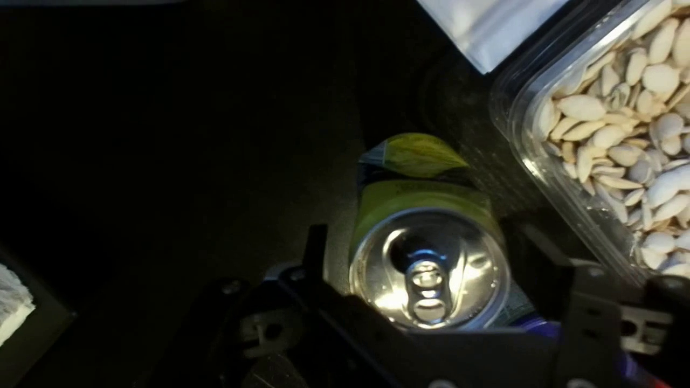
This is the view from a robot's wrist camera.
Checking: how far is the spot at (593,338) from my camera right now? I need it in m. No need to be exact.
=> About 0.09 m.
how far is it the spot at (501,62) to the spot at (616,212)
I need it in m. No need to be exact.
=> About 0.11 m.
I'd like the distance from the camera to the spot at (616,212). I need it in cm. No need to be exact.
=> About 21 cm.
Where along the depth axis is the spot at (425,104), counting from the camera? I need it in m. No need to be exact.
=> About 0.25 m.
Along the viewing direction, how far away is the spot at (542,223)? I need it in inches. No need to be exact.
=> About 11 in.
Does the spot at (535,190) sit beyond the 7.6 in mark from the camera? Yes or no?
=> Yes.
